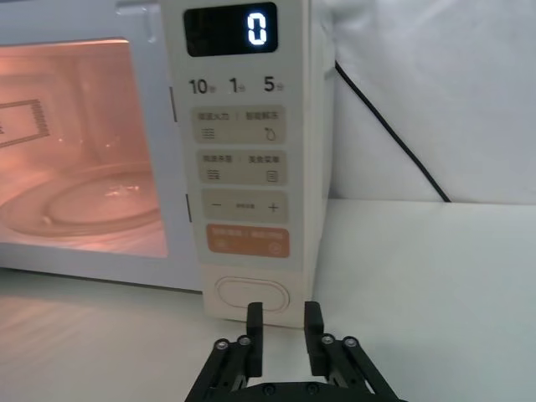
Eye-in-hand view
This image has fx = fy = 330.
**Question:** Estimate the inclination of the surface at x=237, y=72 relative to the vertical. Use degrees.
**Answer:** 0

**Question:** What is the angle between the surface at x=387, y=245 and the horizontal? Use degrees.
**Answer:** 0

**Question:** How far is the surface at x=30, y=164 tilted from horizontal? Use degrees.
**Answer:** 85

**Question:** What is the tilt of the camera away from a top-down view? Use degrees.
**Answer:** 66

